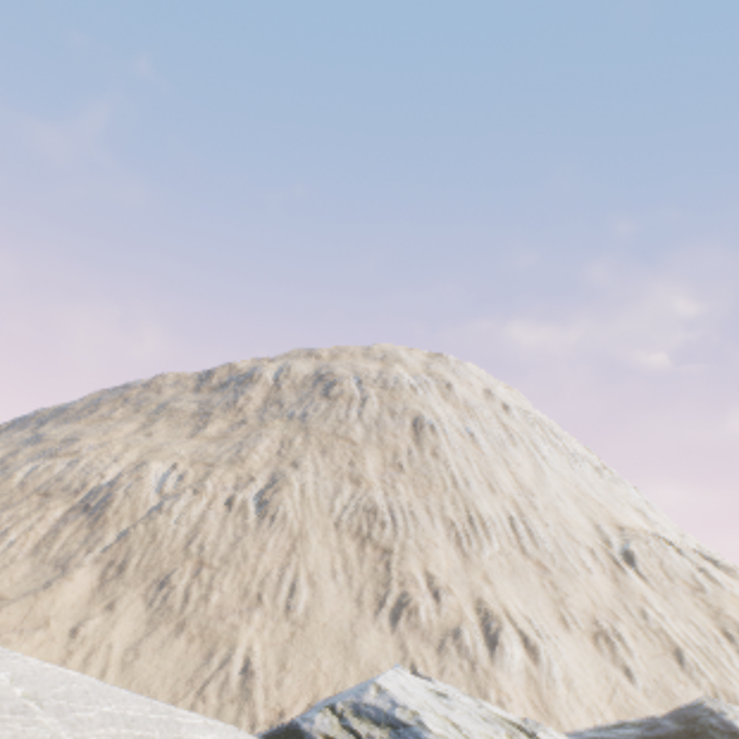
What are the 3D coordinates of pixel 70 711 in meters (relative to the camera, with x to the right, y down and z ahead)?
(-4.82, 5.56, 11.06)

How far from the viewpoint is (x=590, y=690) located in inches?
1770

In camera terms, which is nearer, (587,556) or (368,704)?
(368,704)

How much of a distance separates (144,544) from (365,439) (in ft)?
85.0

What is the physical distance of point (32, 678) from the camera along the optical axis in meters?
11.5

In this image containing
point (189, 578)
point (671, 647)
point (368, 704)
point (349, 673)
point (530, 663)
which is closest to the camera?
point (368, 704)

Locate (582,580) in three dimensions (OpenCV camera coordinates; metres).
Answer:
(16.02, 16.64, 58.56)

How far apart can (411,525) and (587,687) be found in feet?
59.2

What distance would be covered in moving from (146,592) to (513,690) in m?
23.7

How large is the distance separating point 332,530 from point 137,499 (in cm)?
1576

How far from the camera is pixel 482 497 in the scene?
6603 cm

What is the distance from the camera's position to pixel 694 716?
89.0ft

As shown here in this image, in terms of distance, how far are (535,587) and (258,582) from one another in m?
20.5

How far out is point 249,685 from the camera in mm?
38746

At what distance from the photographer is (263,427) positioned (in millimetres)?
74838

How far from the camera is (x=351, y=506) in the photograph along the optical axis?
196ft

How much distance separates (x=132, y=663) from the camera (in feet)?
131

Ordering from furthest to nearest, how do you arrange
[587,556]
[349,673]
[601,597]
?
[587,556]
[601,597]
[349,673]

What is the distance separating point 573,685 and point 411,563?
13.7 meters

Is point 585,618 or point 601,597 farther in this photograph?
point 601,597

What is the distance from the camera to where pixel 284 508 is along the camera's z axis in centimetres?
5777

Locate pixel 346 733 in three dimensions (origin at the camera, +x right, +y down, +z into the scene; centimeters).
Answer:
(-47, 790, 1536)

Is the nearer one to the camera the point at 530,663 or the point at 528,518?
the point at 530,663
